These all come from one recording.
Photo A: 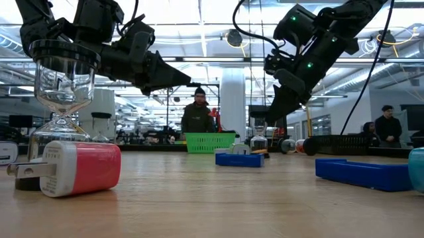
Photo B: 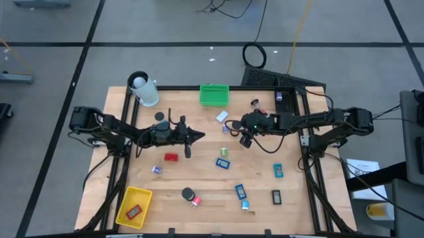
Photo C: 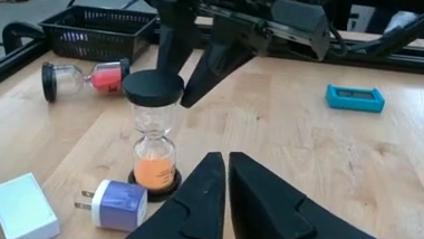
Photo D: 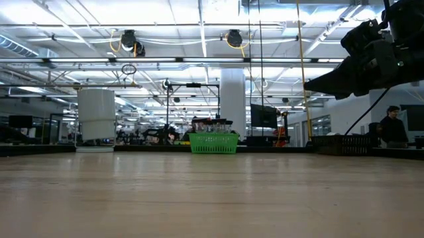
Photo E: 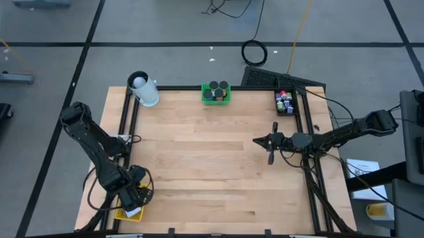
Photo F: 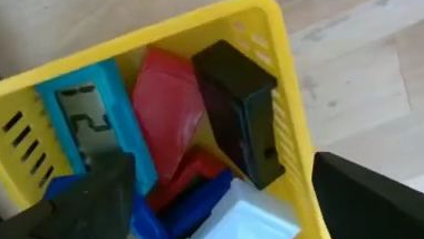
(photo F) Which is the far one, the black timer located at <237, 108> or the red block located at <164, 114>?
The red block lies farther out.

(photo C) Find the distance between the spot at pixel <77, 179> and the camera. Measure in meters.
Its depth is about 0.313 metres.

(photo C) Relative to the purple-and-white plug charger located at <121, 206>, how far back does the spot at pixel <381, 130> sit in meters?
Looks like 0.158 metres.

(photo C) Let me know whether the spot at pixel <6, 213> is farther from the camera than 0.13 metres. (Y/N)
Y.

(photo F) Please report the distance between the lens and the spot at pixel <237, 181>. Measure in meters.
0.158 metres, roughly.

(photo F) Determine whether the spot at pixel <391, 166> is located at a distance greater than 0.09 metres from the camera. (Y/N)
Y.

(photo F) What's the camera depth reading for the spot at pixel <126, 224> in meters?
The spot at pixel <126, 224> sits about 0.095 metres away.

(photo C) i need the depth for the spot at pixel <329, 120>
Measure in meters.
It's 0.427 metres away.

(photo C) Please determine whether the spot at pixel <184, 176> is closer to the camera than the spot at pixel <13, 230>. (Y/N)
N.

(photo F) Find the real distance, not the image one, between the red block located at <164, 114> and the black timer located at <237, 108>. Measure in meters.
Just about 0.042 metres.

